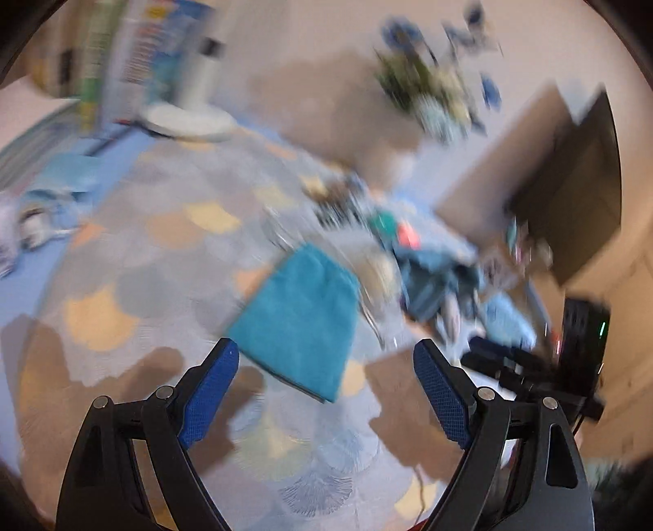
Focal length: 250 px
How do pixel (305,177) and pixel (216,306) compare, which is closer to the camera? Pixel (216,306)
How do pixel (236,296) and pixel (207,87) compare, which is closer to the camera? Pixel (236,296)
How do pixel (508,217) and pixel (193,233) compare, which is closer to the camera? Pixel (193,233)
